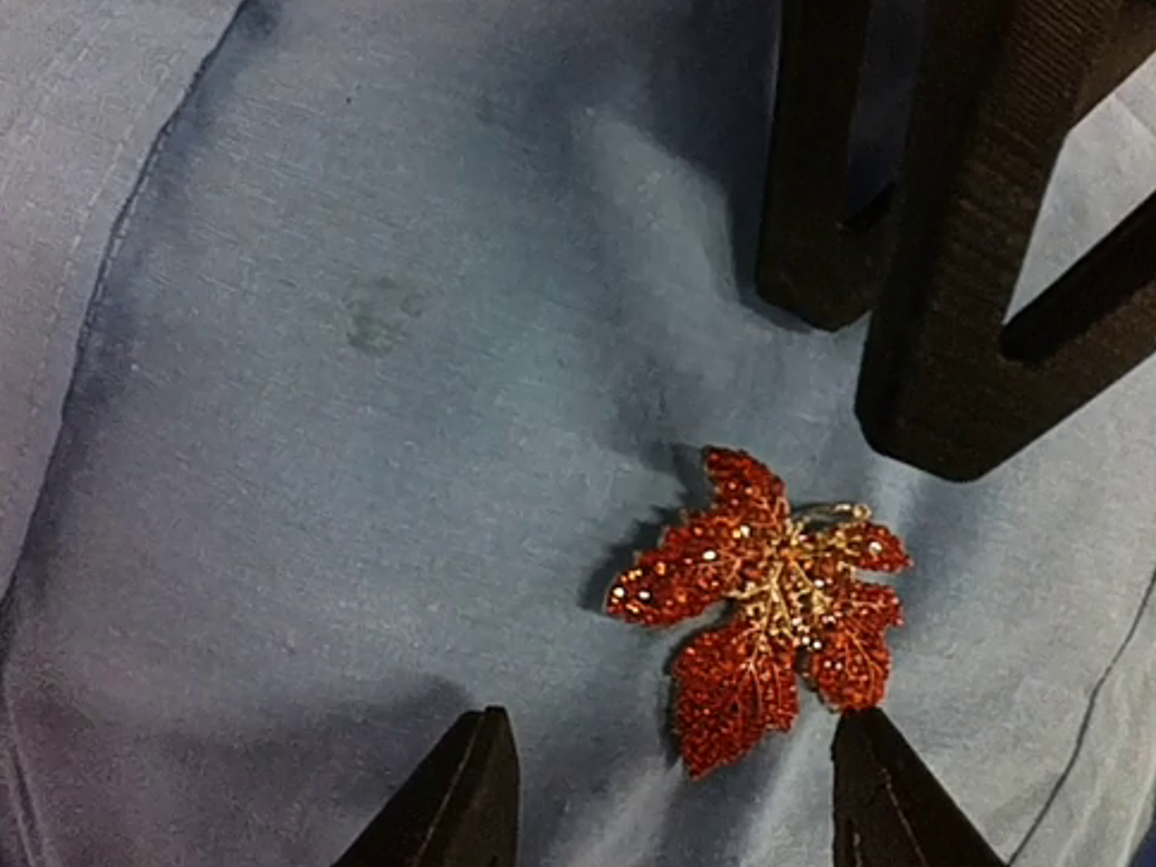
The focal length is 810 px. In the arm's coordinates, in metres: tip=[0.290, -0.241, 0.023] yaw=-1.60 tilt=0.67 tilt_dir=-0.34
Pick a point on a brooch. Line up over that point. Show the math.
Brooch: at (760, 555)
Where the gripper would land: (663, 744)
Error right in the picture ≈ 0.013 m
Error up in the picture ≈ 0.024 m
Picture right, in the arm's axes = (cos(yaw), sin(yaw)) = (cos(-1.60), sin(-1.60)) = (-0.029, -1.000)
Picture up, in the arm's axes = (-sin(yaw), cos(yaw)) = (1.000, -0.029)
Move = error right × picture right + error up × picture up = 0.013 × (-0.029, -1.000) + 0.024 × (1.000, -0.029) = (0.024, -0.014) m
New position = tip + move = (0.290, -0.241) + (0.024, -0.014) = (0.314, -0.255) m
Length of the move = √(0.024² + (-0.014)²) = 0.028 m
Lined up before the move (within 0.02 m)? 0.028 ≥ 0.02, so no
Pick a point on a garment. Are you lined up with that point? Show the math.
Garment: at (352, 225)
Where the gripper would land: (663, 744)
Error right in the picture ≈ -0.042 m
Error up in the picture ≈ 0.067 m
Picture right, in the arm's axes = (cos(yaw), sin(yaw)) = (cos(-1.60), sin(-1.60)) = (-0.029, -1.000)
Picture up, in the arm's axes = (-sin(yaw), cos(yaw)) = (1.000, -0.029)
Move = error right × picture right + error up × picture up = -0.042 × (-0.029, -1.000) + 0.067 × (1.000, -0.029) = (0.068, 0.040) m
New position = tip + move = (0.290, -0.241) + (0.068, 0.040) = (0.358, -0.201) m
Length of the move = √(0.068² + 0.040²) = 0.079 m
Lined up (within 0.02 m)? 0.079 ≥ 0.02, so no
